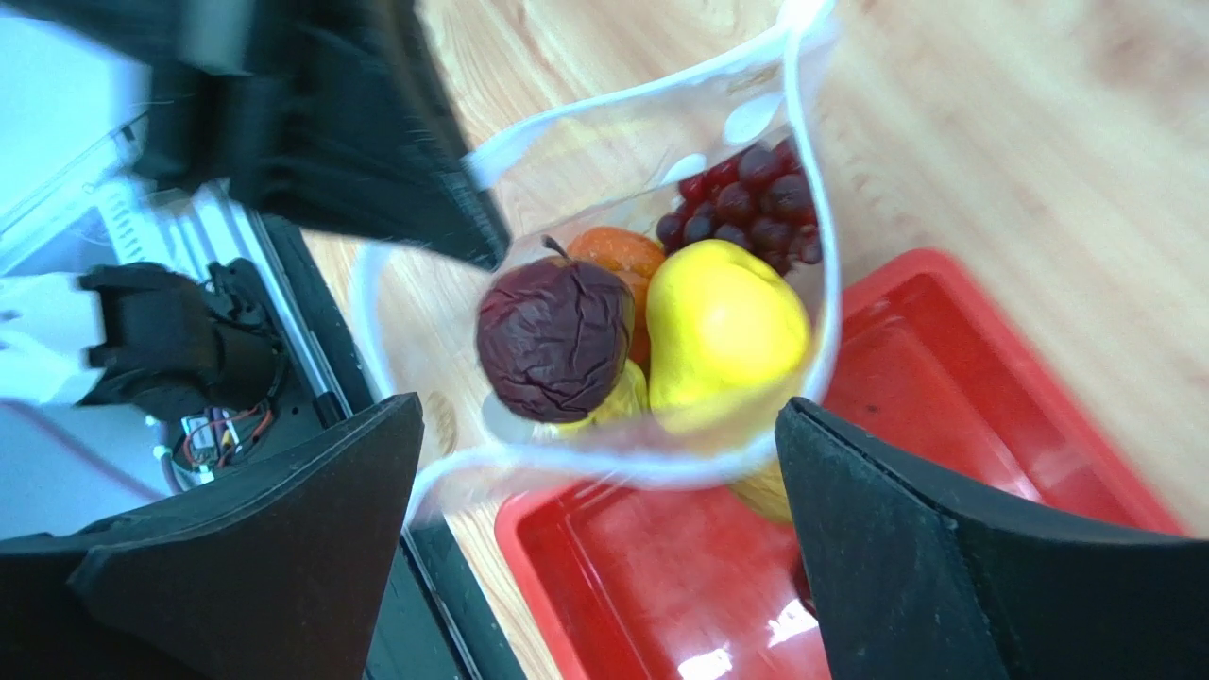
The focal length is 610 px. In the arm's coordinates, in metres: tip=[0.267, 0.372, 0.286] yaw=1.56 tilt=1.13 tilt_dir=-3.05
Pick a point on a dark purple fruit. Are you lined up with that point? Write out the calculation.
Dark purple fruit: at (555, 308)
Spot straight below the gripper: (685, 454)
Offset right in the picture ≈ -0.027 m
Offset up in the picture ≈ 0.044 m
Picture right, in the arm's axes = (cos(yaw), sin(yaw)) = (cos(1.56), sin(1.56)) = (0.011, 1.000)
Picture up, in the arm's axes = (-sin(yaw), cos(yaw)) = (-1.000, 0.011)
Move = offset right * picture right + offset up * picture up = -0.027 * (0.011, 1.000) + 0.044 * (-1.000, 0.011) = (-0.044, -0.027) m
New position = tip + move = (0.267, 0.372) + (-0.044, -0.027) = (0.223, 0.345) m
Distance to move = sqrt((-0.044)^2 + (-0.027)^2) = 0.052 m
Lined up (within 0.02 m)? 0.052 >= 0.02, so no
